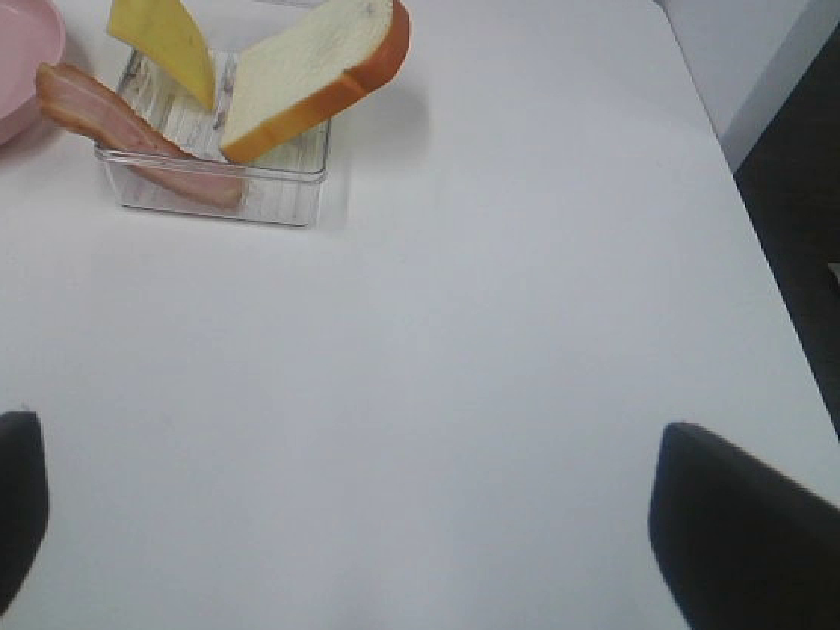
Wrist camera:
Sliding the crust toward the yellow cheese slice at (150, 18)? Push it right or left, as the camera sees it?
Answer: left
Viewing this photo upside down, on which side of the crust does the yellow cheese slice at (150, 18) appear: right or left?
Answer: right
